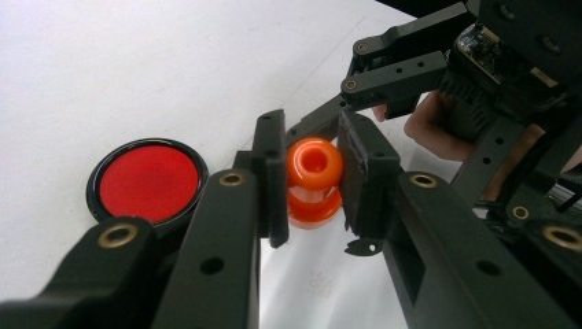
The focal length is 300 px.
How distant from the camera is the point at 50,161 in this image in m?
0.19

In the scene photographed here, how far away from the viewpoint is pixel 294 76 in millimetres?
286

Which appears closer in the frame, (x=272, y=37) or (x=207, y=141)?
(x=207, y=141)

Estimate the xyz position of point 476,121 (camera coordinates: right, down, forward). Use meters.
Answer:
(0.088, -0.021, 0.140)

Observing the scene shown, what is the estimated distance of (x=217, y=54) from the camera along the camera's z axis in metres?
0.28

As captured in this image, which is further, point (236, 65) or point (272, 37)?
point (272, 37)

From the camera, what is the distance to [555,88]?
0.12 m

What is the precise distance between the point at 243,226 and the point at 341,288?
0.13 meters

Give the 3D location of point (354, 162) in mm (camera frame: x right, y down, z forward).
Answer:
(20, -1, 93)

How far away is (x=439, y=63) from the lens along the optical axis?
0.452ft

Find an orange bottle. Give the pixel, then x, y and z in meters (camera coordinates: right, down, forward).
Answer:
(315, 180), at (0.008, 0.005, 0.102)

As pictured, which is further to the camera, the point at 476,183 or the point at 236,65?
the point at 236,65

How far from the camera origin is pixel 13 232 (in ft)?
0.52

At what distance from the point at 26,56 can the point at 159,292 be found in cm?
27.2

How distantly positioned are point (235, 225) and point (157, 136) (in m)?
0.18

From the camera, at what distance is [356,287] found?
0.586 feet

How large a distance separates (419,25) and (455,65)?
26 millimetres

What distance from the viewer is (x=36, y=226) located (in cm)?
16.3
